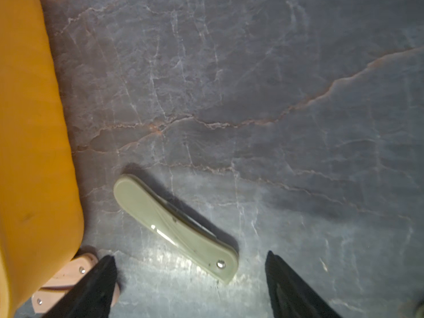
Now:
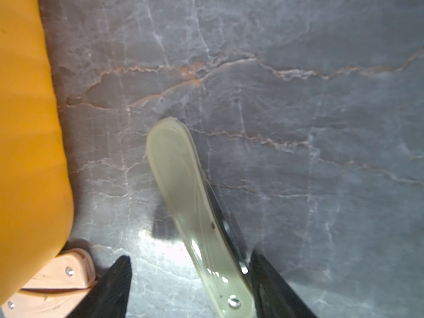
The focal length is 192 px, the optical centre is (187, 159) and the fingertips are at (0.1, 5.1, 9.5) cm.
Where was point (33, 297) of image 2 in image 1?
[55, 293]
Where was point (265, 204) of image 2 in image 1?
[211, 210]
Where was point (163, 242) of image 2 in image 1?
[146, 243]
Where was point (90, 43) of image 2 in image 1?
[92, 111]
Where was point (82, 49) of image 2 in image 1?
[87, 114]
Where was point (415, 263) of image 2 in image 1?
[312, 246]
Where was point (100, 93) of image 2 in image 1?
[99, 142]
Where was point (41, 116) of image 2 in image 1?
[62, 161]
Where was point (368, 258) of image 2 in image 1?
[282, 245]
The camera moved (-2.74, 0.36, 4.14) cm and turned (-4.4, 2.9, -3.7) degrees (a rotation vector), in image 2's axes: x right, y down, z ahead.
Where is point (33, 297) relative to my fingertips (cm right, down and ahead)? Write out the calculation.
Match in image 1: (55, 293)
Lens distortion: small
With the camera's turn undone = (55, 293) rotated by (4.4, -2.9, 3.7) degrees = (39, 268)
Shift in y = 268 - 297 = -29 px
Pixels from centre = 268 - 159 = 109 px
Depth = (focal length * move down - pixels from centre * move ahead) / shift = (192 * 0.36 - 109 * 4.14) / (-29) = (69.12 - 451.26) / (-29) = -382.14 / (-29) = 13.2 cm
Right of the camera: about -10.7 cm
Down from the camera: about 8.9 cm
From the fingertips = (right, down, depth) - fingertips = (-10.7, 8.9, 13.2) - (0.1, 5.1, 9.5) = (-10.8, 3.8, 3.7) cm
Between the fingers? no
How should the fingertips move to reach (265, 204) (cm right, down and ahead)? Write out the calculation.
Match in image 1: (211, 210)
Lens distortion: small
With the camera's turn undone = (211, 210) rotated by (4.4, -2.9, 3.7) degrees = (198, 195)
Shift in x = 198 - 265 = -67 px
Pixels from centre = 198 - 187 = 11 px
Depth = (focal length * move right - pixels from centre * move ahead) / shift = (192 * (-2.74) - 11 * 4.14) / (-67) = (-526.08 - 45.54) / (-67) = -571.62 / (-67) = 8.5 cm
Right of the camera = (x - centre x) * depth / focal length = (265 - 187) * 8.5 / 192 = 3.5 cm
Down from the camera = (y - centre y) * depth / focal length = (204 - 159) * 8.5 / 192 = 2.0 cm
From the fingertips = (right, down, depth) - fingertips = (3.5, 2.0, 8.5) - (0.1, 5.1, 9.5) = (3.4, -3.1, -1.0) cm
Between the fingers? no
